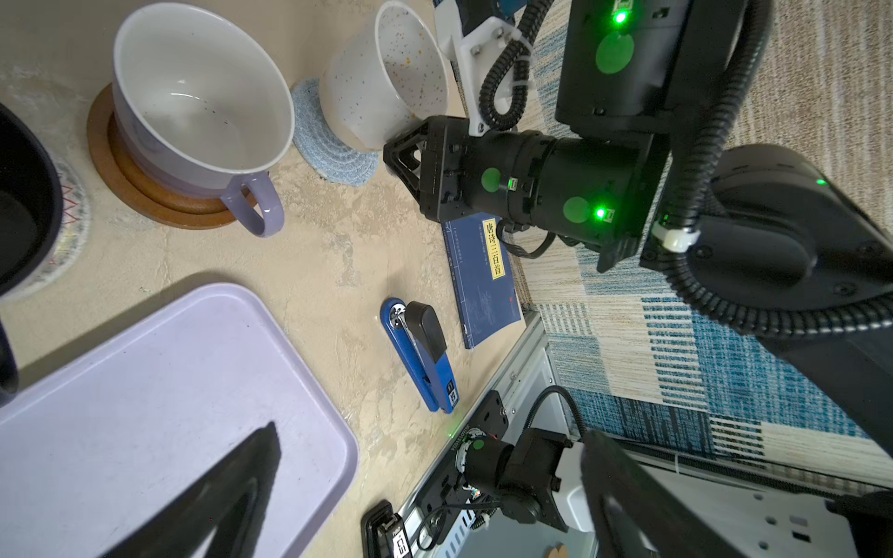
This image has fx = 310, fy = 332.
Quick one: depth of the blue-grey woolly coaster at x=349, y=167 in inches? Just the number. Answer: 13
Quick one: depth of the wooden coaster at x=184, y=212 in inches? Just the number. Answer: 9
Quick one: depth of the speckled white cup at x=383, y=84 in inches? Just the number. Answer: 9
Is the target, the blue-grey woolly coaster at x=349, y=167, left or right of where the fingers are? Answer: left
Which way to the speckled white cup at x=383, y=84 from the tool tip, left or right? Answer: left
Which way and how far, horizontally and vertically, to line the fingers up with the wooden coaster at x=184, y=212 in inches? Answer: 7 to the left, 1 up
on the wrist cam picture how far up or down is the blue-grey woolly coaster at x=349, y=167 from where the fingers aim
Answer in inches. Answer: 1 up
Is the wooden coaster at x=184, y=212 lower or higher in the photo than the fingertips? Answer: higher
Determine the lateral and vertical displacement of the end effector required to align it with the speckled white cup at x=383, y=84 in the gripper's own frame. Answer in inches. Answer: 1 to the left, 4 up
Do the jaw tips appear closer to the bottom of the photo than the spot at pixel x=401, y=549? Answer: no
